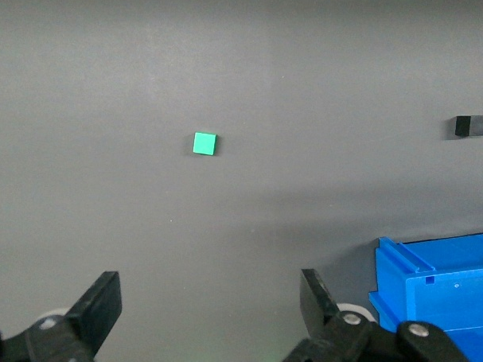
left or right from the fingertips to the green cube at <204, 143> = left
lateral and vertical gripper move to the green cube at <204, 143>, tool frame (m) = 0.038 left and 0.083 up
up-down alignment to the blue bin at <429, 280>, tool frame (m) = 0.123 down
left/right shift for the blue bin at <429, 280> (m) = 0.308 right
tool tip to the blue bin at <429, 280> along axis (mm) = 287
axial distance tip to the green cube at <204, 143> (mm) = 405
